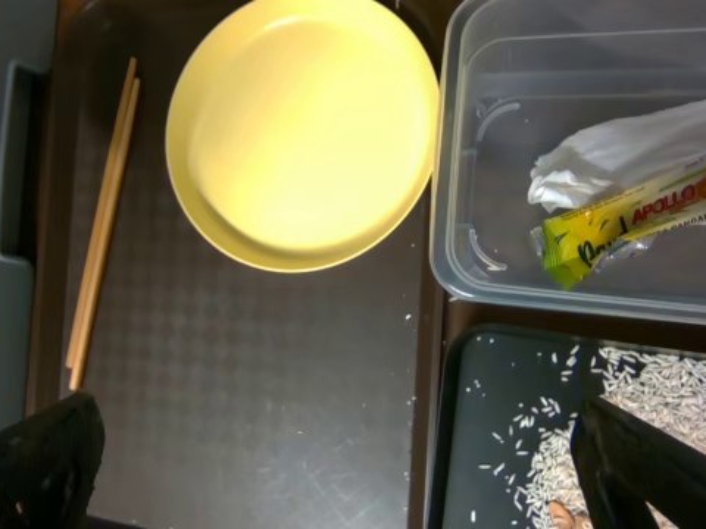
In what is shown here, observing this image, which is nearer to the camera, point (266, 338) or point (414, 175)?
point (414, 175)

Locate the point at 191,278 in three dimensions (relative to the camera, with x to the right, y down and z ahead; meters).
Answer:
(-0.116, 0.010, 0.338)

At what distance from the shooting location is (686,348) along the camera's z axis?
274mm

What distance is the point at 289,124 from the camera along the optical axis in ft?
1.066

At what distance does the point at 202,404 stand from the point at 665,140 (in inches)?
12.92

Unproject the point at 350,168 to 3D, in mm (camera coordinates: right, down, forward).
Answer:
(-2, -64, 315)

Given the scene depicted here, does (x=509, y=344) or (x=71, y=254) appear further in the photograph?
(x=71, y=254)

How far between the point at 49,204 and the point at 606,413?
1.332ft

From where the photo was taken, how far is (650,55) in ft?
0.907

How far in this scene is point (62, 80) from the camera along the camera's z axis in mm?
367

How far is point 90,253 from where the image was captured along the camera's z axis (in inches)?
13.92

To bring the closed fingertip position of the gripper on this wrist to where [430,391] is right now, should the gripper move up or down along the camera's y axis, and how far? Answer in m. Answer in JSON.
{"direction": "down", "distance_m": 0.045}

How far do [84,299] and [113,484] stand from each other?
140 millimetres

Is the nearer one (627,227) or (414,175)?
(627,227)

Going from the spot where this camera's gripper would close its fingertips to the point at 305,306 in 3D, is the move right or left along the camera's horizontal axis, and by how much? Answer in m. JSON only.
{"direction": "left", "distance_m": 0.028}

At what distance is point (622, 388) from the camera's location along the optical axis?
278mm

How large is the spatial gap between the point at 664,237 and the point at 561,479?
0.496ft

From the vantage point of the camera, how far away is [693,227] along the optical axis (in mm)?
272

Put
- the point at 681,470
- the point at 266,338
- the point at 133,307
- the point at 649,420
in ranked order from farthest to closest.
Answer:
1. the point at 133,307
2. the point at 266,338
3. the point at 649,420
4. the point at 681,470

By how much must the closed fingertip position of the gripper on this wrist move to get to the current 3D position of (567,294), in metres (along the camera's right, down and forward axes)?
(0.124, -0.018, 0.177)

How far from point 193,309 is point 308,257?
3.72 inches

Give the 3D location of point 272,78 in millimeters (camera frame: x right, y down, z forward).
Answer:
(-56, -129, 328)

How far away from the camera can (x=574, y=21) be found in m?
0.286

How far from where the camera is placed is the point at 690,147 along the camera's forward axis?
258 mm

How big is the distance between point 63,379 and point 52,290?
7.1 centimetres

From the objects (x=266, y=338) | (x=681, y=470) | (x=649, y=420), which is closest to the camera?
(x=681, y=470)

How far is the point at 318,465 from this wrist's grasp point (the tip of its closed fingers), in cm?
24.1
